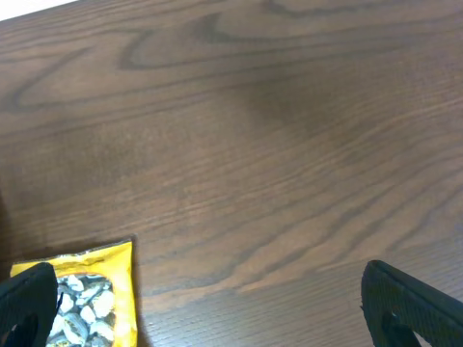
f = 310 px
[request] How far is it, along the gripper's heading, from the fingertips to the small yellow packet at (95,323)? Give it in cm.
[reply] Around 11.3 centimetres
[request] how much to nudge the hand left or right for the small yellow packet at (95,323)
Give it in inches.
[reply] Left: 3.7 inches
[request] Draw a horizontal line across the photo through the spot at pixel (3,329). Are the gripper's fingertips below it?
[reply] No
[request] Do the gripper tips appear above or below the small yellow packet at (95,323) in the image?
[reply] Above
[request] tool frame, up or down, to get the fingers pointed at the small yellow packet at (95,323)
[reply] Down
